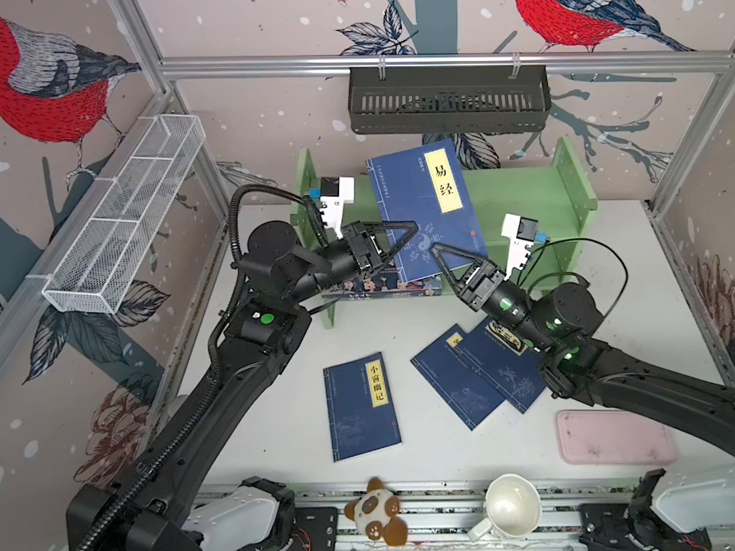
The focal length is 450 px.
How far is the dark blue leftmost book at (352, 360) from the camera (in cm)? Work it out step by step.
Physical size ≈ 12.2 cm
Edges: (323, 369), (380, 351)
Size in pixels = √((380 − 323)² + (369 − 351)²) = 60 px
Depth = focal length × physical size / size in pixels = 450 × 12.2 / 60 = 91.5 cm
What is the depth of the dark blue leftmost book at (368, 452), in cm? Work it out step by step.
Physical size ≈ 12.6 cm
Edges: (334, 463), (402, 441)
Size in pixels = √((402 − 334)² + (463 − 441)²) = 71 px
Depth = focal length × physical size / size in pixels = 450 × 12.6 / 71 = 79.9 cm
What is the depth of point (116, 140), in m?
0.858
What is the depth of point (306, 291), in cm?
58.3
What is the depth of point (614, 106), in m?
1.050
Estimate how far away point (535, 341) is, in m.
0.605
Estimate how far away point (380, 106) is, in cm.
94.6
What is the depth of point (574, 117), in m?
1.073
